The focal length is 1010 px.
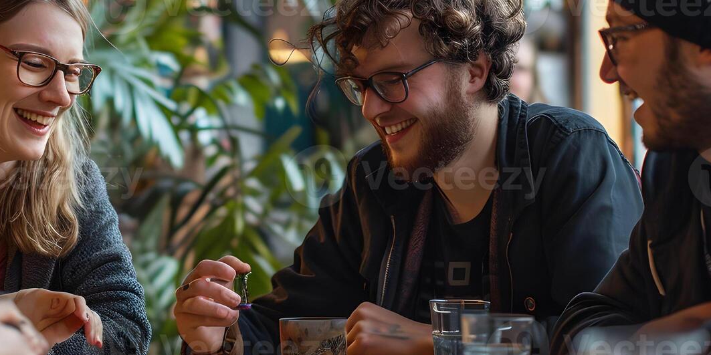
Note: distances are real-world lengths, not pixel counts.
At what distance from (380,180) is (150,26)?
1.70 meters

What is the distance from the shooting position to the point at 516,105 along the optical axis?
218 cm

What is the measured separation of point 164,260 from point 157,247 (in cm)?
14

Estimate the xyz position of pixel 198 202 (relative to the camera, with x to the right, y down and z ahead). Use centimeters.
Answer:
(-51, 8, 326)

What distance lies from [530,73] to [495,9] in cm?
262

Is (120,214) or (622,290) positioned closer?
(622,290)

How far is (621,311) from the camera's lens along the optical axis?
1.61 m

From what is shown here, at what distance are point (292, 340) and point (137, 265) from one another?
5.74ft

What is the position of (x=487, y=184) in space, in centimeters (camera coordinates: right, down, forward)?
(27, 1, 208)

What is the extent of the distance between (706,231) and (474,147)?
0.67 meters

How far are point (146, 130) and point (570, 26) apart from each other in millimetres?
2587

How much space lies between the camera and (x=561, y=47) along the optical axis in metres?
5.18

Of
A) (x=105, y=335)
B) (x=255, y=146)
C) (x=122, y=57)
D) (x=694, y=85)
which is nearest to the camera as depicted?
(x=694, y=85)

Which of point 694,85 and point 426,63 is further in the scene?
point 426,63

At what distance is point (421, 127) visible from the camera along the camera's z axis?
6.66 ft

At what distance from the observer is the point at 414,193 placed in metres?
2.12

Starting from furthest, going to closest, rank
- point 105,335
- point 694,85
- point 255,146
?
1. point 255,146
2. point 105,335
3. point 694,85

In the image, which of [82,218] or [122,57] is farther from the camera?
[122,57]

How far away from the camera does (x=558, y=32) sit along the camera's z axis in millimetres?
5177

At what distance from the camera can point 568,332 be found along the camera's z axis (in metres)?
1.58

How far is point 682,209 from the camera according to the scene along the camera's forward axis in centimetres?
157

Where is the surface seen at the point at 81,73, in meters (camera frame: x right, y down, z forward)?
(-0.60, -0.23, 2.16)

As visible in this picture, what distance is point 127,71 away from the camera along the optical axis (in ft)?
10.7
